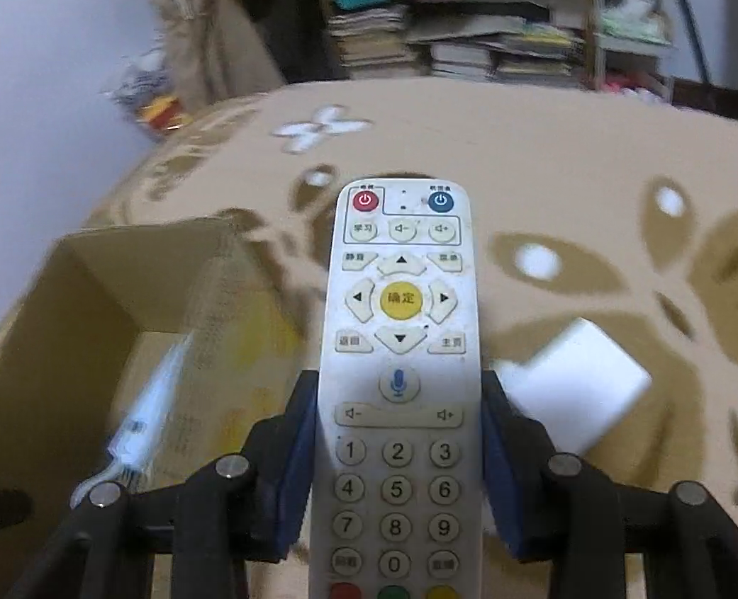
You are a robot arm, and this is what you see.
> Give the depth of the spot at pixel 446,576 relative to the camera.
9cm
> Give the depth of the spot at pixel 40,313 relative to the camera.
21cm
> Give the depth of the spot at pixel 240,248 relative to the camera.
20cm
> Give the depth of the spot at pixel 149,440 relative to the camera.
22cm
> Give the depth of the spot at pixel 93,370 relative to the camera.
26cm
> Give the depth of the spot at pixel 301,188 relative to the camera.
37cm
